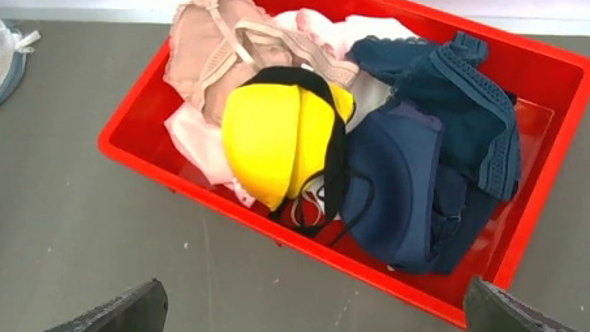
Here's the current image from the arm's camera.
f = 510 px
The lateral shift required before the jaws line up with the navy cloth at 433,74 is 97mm right.
The distance from the camera to the navy cloth at 433,74 is 440mm.
